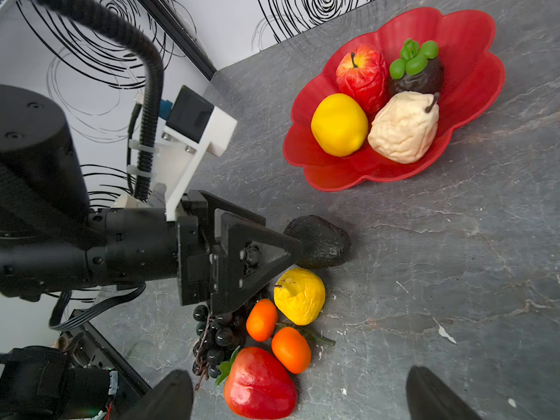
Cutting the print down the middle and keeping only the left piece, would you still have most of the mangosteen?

no

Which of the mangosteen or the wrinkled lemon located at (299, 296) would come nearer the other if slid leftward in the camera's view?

the mangosteen

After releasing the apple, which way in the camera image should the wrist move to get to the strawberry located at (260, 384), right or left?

left

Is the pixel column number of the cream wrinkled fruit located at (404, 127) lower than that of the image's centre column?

no

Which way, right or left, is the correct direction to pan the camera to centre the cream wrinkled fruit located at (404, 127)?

right

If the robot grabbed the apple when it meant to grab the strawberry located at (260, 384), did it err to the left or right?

right

